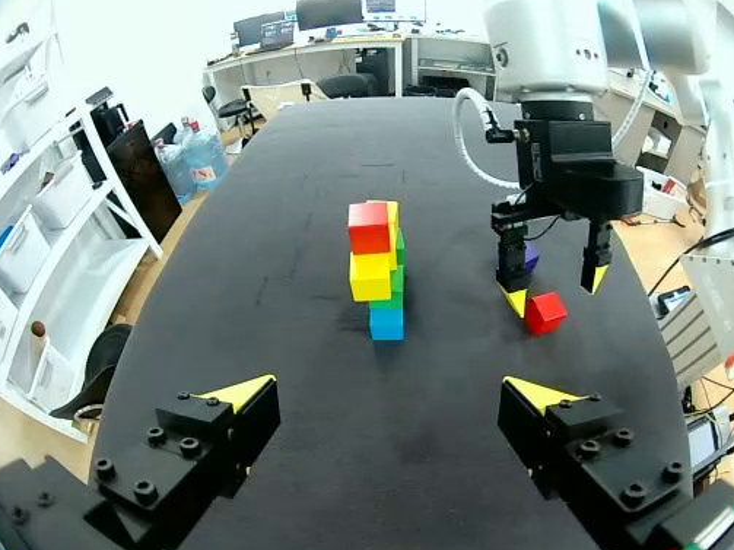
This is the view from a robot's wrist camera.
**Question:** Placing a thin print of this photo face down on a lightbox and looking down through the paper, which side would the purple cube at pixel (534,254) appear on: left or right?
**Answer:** left

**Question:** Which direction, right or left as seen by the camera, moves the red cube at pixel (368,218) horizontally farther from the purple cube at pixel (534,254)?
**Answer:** left

